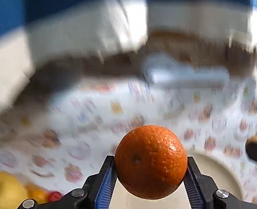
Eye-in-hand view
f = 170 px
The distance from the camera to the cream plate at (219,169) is 24.2 centimetres.
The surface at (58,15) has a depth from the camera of 15.3 centimetres.
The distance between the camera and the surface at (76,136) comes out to 24.3 centimetres.
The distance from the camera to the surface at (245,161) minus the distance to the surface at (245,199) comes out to 10.7 centimetres.
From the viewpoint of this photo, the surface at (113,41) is 15.4 centimetres away.
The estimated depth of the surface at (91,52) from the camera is 15.7 centimetres.
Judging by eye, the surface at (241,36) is 17.9 centimetres from the camera.
